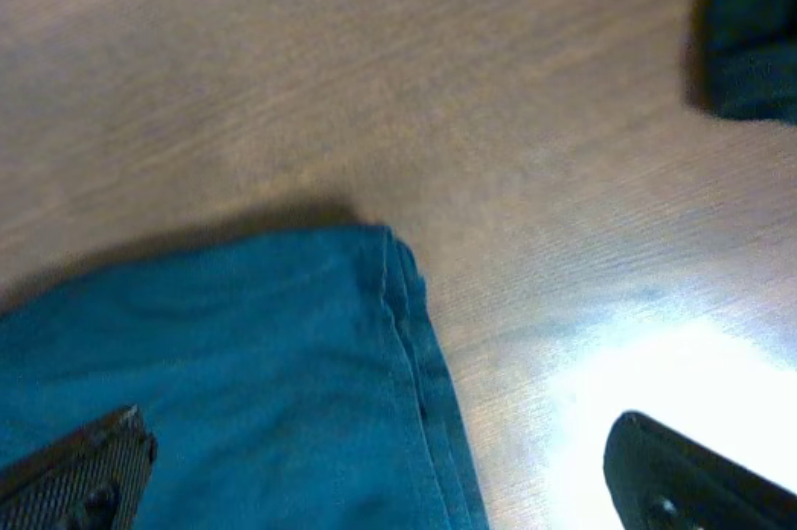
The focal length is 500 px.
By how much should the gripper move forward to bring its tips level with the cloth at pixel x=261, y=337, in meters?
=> around 0.157 m
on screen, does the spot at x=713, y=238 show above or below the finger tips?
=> above
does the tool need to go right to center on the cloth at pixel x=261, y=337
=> no
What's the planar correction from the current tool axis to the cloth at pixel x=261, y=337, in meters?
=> left: 0.065 m / down: 0.084 m
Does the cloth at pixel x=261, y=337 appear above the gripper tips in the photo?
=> yes
